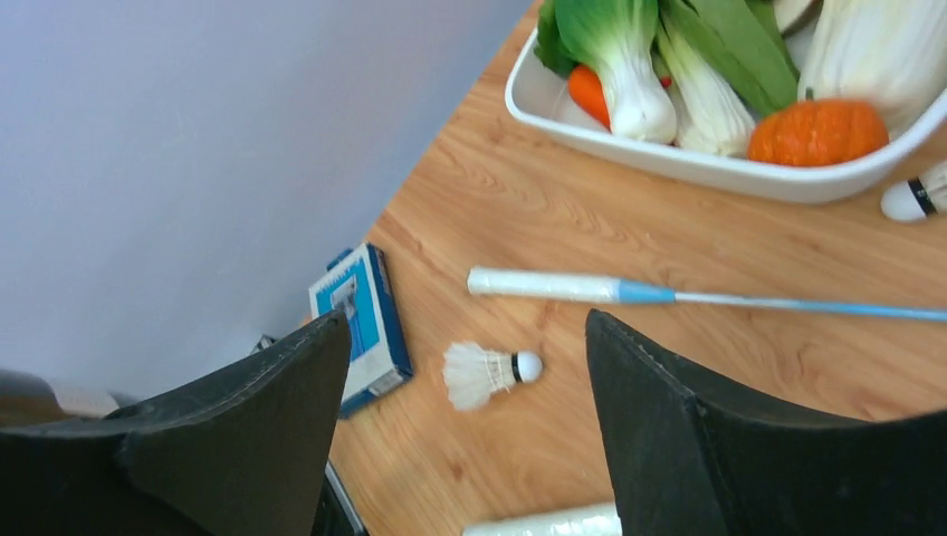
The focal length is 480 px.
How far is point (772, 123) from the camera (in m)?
0.331
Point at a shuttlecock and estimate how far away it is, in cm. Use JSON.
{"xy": [481, 371], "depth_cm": 42.7}
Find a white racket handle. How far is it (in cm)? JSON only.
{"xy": [573, 287], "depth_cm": 43.0}
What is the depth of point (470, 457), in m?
0.447
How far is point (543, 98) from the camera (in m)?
0.525
